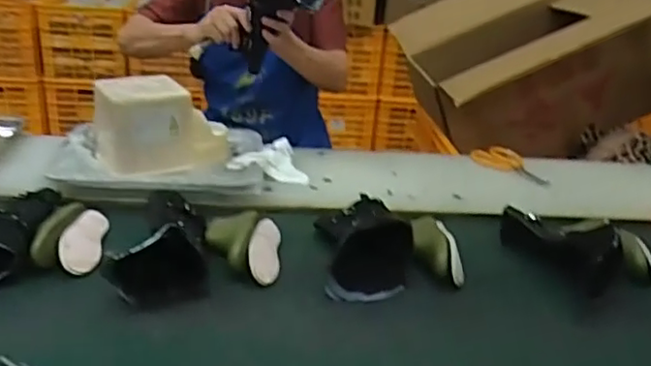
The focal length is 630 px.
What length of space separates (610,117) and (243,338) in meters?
1.316

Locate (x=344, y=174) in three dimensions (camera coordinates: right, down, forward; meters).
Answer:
(0.039, -0.017, 1.297)

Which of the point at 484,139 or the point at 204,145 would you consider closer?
the point at 204,145

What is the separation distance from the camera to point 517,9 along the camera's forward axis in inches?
76.31

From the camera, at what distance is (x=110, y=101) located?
3.699 ft

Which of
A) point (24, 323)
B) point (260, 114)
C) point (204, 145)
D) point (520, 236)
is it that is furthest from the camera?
point (260, 114)

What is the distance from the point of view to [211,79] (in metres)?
1.569

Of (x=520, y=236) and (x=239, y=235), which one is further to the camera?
(x=520, y=236)

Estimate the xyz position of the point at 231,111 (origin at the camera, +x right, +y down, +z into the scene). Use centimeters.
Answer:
(-23.6, -17.8, 158.2)

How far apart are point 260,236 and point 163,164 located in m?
0.297

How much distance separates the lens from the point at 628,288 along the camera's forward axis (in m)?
1.063

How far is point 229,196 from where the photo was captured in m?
1.178

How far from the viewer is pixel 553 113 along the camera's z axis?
169.5 cm

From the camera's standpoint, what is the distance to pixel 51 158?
48.48 inches

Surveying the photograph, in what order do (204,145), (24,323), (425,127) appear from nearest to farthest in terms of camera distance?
(24,323) < (204,145) < (425,127)

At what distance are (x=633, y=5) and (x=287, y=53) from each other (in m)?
0.871

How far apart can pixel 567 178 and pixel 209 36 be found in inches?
31.68

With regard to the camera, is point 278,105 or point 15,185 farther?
point 278,105

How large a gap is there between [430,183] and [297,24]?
54.4 centimetres

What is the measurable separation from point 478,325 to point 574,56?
3.104ft

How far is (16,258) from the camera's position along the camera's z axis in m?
0.939

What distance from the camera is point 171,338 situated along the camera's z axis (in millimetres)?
858

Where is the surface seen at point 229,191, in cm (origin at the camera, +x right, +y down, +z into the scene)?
(-17.8, 1.5, 116.9)
